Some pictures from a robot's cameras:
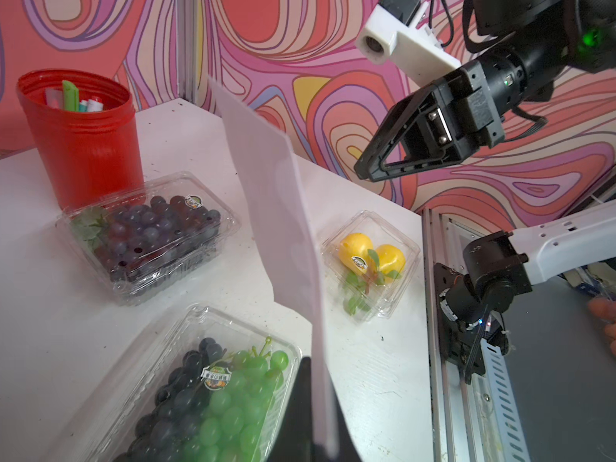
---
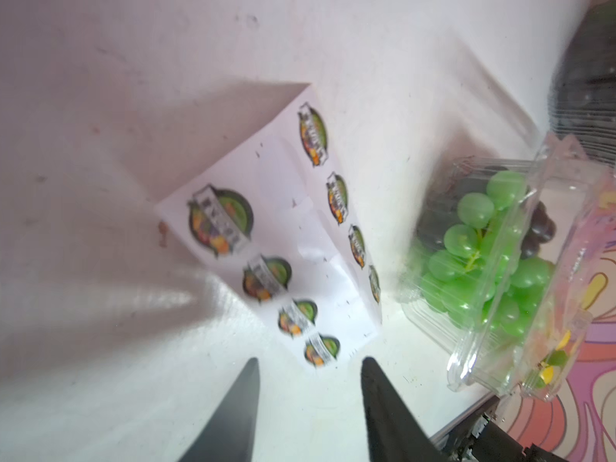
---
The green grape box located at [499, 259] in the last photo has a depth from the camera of 13.5 centimeters.
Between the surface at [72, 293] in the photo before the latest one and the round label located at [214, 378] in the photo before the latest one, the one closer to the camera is the round label located at [214, 378] in the photo before the latest one.
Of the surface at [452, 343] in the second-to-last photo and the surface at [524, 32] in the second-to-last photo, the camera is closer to the surface at [524, 32] in the second-to-last photo.
